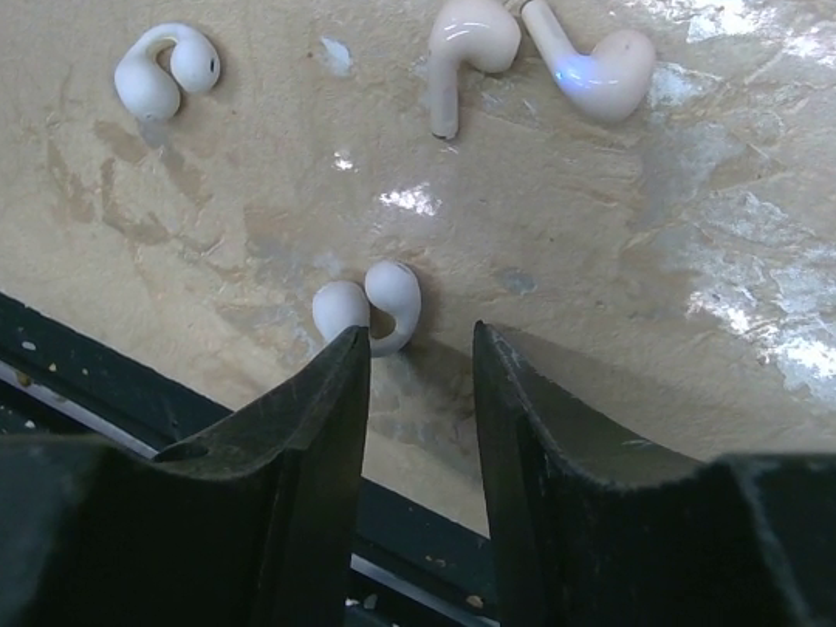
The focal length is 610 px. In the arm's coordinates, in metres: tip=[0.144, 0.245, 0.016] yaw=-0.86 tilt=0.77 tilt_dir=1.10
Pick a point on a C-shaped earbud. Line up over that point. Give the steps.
C-shaped earbud: pixel (366, 301)
Going straight down, the gripper lands at: (428, 329)
Error right in the image ≈ -0.015 m
Error up in the image ≈ 0.007 m
Image right, in the arm's axes = (cos(yaw), sin(yaw)) = (cos(-0.86), sin(-0.86)) = (0.652, -0.758)
Image up, in the arm's axes = (-sin(yaw), cos(yaw)) = (0.758, 0.652)
Move = error right × image right + error up × image up = -0.015 × (0.652, -0.758) + 0.007 × (0.758, 0.652) = (-0.004, 0.016) m
New position = tip + move = (0.144, 0.245) + (-0.004, 0.016) = (0.140, 0.261) m
Distance to move = √((-0.004)² + 0.016²) = 0.016 m
Lined up to begin with (within 0.02 m)? 0.016 < 0.02, so yes
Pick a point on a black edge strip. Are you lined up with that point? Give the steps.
Black edge strip: pixel (64, 350)
Going straight down, the gripper lands at: (428, 329)
Error right in the image ≈ -0.141 m
Error up in the image ≈ -0.024 m
Image right, in the arm's axes = (cos(yaw), sin(yaw)) = (cos(-0.86), sin(-0.86)) = (0.652, -0.758)
Image up, in the arm's axes = (-sin(yaw), cos(yaw)) = (0.758, 0.652)
Move = error right × image right + error up × image up = -0.141 × (0.652, -0.758) + (-0.024) × (0.758, 0.652) = (-0.110, 0.091) m
New position = tip + move = (0.144, 0.245) + (-0.110, 0.091) = (0.034, 0.336) m
Distance to move = √((-0.110)² + 0.091²) = 0.143 m
Lined up (within 0.02 m)? 0.143 ≥ 0.02, so no
